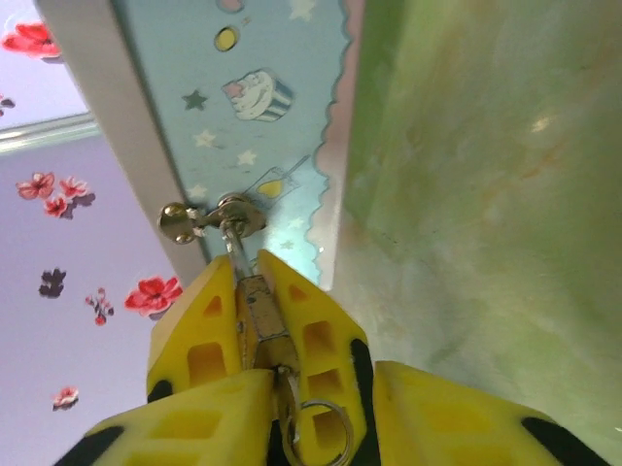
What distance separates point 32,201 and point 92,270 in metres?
0.18

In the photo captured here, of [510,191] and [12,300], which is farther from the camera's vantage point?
[12,300]

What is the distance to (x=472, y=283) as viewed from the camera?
12.5cm

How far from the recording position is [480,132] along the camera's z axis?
10.2cm

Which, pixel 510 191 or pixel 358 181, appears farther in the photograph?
pixel 358 181

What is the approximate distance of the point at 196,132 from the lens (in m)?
0.12

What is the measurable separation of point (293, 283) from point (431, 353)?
9.5 centimetres

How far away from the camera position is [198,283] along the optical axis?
107 millimetres

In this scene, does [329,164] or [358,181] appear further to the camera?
[358,181]

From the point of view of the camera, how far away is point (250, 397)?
7.4 centimetres

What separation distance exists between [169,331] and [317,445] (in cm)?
4.9

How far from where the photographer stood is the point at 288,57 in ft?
0.37

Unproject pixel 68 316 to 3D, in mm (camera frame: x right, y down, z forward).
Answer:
(-458, 156, 699)

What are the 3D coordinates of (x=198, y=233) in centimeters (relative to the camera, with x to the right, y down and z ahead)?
(-4.5, 0.0, 14.8)

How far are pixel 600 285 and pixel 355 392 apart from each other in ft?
0.21

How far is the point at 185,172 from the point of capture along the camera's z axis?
5.11 inches

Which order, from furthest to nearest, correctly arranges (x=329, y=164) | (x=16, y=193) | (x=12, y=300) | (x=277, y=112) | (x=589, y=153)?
(x=16, y=193), (x=12, y=300), (x=329, y=164), (x=277, y=112), (x=589, y=153)

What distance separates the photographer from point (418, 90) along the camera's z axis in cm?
12.3

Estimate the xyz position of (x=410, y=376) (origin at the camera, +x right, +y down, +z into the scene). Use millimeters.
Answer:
(21, 30, 80)

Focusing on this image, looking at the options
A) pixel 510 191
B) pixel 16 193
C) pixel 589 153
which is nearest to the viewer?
pixel 589 153

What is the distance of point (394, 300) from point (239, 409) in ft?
0.45

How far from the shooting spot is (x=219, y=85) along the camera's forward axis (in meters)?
0.11
